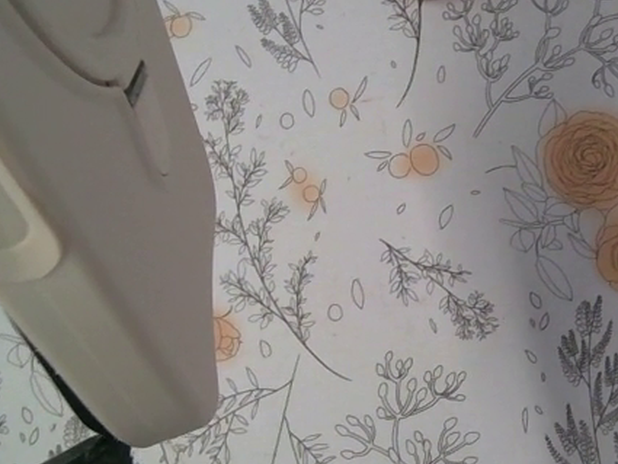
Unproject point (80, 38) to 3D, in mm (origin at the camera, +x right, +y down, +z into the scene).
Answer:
(-27, -24, 84)

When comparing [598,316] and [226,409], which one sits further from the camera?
[226,409]

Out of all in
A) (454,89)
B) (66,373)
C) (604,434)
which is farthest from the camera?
(454,89)

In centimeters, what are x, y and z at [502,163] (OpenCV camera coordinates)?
(7.6, -2.7, 23.6)

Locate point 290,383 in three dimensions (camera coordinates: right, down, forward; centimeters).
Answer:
(-0.6, 5.8, 24.4)

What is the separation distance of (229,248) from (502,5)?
0.481 feet

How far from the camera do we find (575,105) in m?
0.233

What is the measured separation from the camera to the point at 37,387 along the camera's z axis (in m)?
0.267

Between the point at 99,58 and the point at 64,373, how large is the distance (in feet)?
0.133

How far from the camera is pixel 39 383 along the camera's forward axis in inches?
10.49

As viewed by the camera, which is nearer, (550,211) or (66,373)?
(66,373)

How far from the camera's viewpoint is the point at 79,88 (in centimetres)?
8.1

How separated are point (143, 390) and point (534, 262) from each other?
0.179 meters

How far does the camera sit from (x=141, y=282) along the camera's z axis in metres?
0.087

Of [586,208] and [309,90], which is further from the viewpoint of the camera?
[309,90]

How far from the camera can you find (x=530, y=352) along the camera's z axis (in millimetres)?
226

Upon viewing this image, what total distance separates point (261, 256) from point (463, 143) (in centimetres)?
9.1

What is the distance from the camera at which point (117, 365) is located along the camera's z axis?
0.271 ft

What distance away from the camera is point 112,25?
9.5 cm

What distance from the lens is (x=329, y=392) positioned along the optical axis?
241 millimetres

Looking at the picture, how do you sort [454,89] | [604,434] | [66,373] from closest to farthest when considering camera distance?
1. [66,373]
2. [604,434]
3. [454,89]

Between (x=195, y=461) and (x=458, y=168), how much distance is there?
0.152 meters
